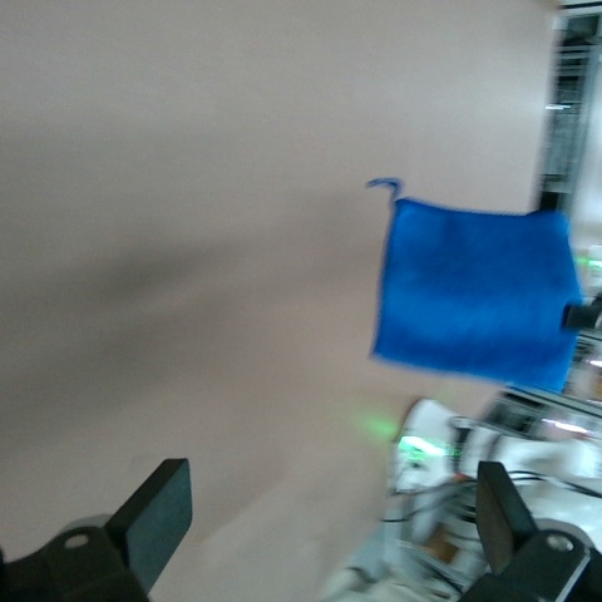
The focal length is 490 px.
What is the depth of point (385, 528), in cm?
115.8
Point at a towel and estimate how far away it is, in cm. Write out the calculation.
Location: (478, 287)
Opposite edges: (382, 269), (568, 304)
Apparent size = sqrt((568 - 382)^2 + (304 - 269)^2) = 189 px
Physical size ≈ 15.1 cm
Depth = focal length * physical size / apparent size = 490 * 15.1 / 189 = 39.1 cm
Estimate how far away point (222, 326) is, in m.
0.606
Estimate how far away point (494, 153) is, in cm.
121.4
